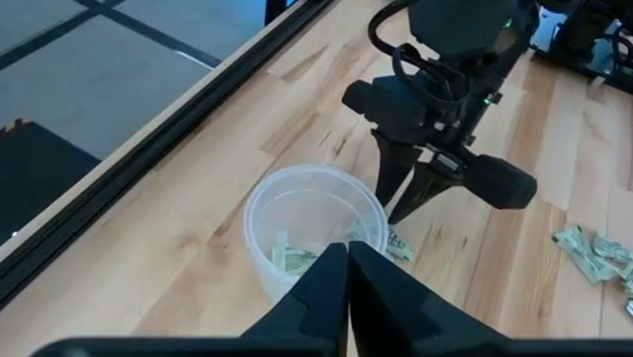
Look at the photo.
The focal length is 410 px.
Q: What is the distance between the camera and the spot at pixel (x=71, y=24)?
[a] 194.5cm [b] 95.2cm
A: a
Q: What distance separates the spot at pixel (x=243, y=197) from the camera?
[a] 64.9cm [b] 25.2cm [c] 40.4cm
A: c
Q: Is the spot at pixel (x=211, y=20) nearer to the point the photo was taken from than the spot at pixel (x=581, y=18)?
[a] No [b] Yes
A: a
